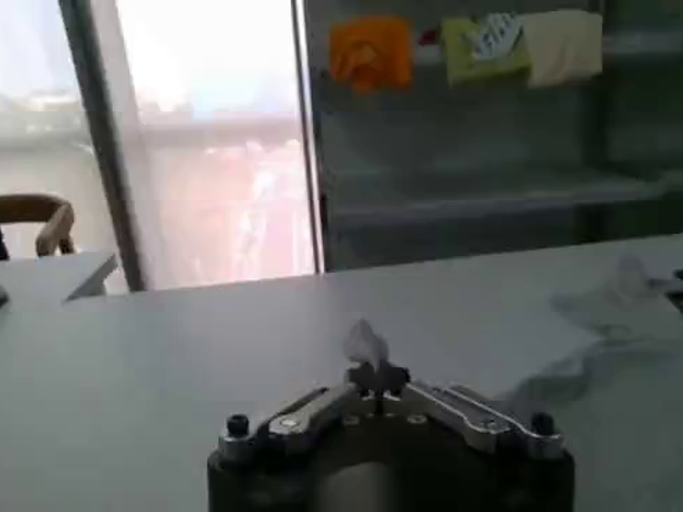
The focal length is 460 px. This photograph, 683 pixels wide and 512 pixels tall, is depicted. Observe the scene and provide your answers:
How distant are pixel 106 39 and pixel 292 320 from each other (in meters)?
1.44

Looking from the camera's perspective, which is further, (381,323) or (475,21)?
(475,21)

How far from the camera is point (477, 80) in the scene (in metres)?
1.05

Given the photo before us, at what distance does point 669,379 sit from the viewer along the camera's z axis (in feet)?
1.12

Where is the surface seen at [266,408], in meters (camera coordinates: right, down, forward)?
(-0.057, 0.116, 0.349)

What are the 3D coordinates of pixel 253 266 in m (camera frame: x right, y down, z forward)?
(-0.334, 0.041, 1.758)

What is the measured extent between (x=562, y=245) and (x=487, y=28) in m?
0.87

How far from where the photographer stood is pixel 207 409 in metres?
0.35

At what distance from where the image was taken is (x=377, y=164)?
57.82 inches

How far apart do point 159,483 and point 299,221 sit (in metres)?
1.45

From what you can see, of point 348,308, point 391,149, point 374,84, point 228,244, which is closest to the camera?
point 348,308

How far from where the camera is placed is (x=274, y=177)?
165.3 cm

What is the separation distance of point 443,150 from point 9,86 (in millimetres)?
1429

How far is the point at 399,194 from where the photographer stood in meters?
1.25

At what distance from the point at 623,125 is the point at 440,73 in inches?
27.39

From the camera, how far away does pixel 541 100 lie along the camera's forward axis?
1.46 metres

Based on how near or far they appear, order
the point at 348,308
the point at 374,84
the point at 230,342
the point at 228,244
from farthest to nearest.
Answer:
the point at 228,244, the point at 374,84, the point at 348,308, the point at 230,342

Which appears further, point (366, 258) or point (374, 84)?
point (366, 258)

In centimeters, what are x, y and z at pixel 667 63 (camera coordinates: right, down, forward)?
(83.8, -49.6, 116.7)

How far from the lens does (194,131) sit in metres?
1.59

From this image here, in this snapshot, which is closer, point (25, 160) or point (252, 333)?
point (252, 333)

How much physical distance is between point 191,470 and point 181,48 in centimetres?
151.6

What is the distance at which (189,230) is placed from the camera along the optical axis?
5.587ft
